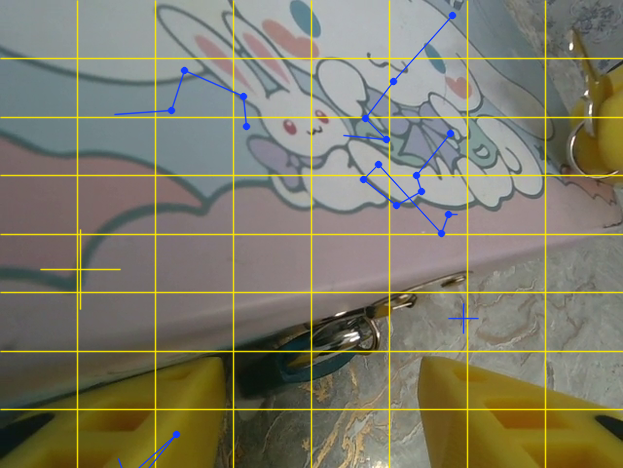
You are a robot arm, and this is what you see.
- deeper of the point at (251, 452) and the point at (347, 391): the point at (347, 391)
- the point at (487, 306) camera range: 18.4 centimeters
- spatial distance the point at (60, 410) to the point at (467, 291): 16.6 centimeters
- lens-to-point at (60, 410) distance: 6.5 centimeters
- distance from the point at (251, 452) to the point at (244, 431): 0.6 centimeters
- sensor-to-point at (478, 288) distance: 18.6 centimeters
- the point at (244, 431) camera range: 10.2 centimeters
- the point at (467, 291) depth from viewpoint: 18.2 centimeters
